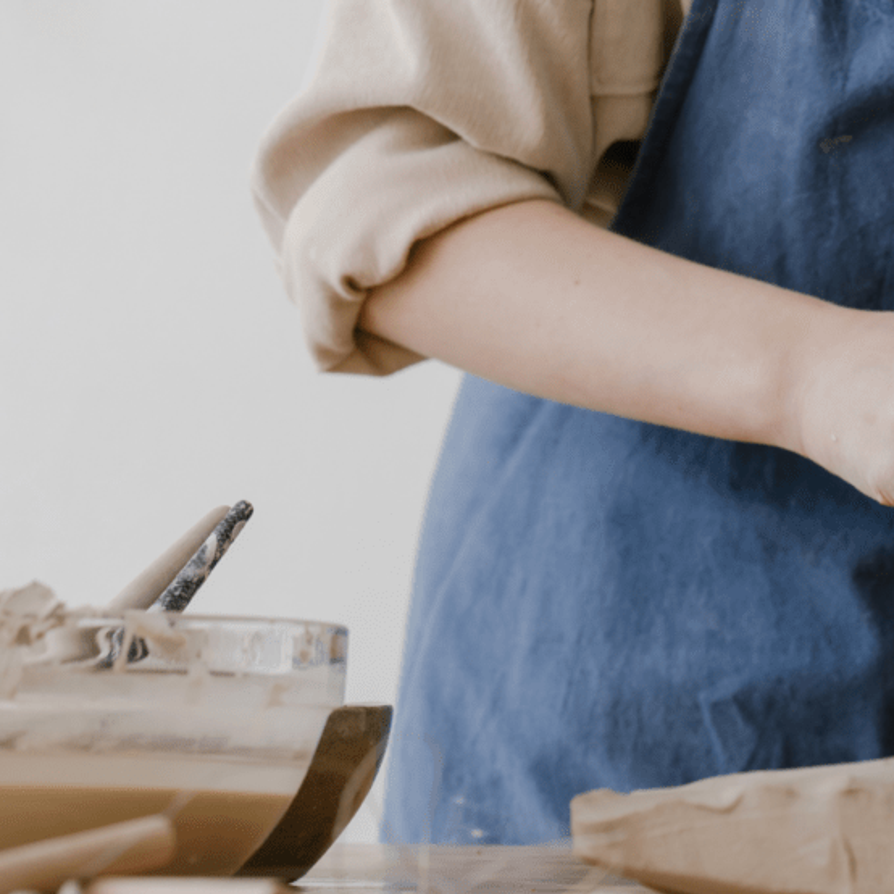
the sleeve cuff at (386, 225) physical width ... 12 centimeters
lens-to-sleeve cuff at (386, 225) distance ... 83 centimeters
